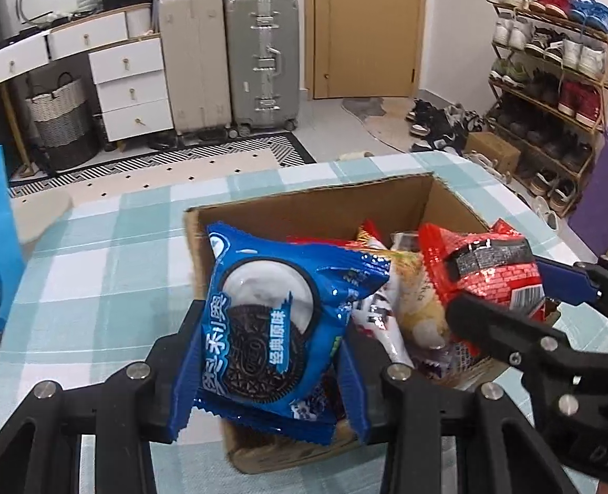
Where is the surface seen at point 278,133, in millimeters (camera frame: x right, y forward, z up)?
(-140, 1770, 652)

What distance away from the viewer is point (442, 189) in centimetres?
24.5

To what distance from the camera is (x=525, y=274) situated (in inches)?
4.72

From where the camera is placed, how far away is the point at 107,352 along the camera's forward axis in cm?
23.0

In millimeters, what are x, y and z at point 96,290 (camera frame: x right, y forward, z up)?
(-209, 278, -48)

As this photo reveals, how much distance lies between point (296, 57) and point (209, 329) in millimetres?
1750

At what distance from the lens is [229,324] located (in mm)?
99

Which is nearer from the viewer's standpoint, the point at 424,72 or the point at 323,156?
the point at 323,156

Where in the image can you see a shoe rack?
(552, 81)

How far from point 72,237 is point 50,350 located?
17.1 cm

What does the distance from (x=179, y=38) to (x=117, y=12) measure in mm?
358

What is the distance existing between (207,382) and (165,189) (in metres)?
0.378

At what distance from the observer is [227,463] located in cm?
17.9

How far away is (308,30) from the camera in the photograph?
1967 millimetres

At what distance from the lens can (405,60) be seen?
7.836ft

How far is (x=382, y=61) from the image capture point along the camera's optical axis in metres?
2.328

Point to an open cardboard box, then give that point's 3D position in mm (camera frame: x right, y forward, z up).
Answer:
[310,207], at (5, 231, 28)

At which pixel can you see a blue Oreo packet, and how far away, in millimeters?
(273, 333), 97 millimeters

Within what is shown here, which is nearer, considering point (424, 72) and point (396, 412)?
point (396, 412)

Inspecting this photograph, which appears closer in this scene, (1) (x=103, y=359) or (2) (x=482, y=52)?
(1) (x=103, y=359)
